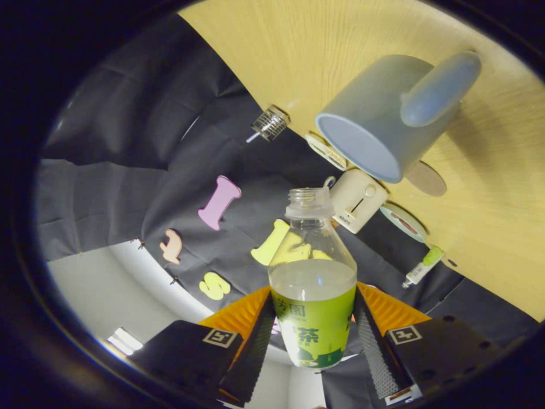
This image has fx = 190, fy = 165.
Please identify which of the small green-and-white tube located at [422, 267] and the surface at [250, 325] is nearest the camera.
surface at [250, 325]

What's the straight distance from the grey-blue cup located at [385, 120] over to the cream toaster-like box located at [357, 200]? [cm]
40.4

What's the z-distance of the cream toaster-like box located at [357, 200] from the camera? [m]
0.433

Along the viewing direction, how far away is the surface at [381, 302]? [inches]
3.4

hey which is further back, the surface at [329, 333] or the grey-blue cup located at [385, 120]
surface at [329, 333]

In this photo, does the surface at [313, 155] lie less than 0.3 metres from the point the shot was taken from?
no

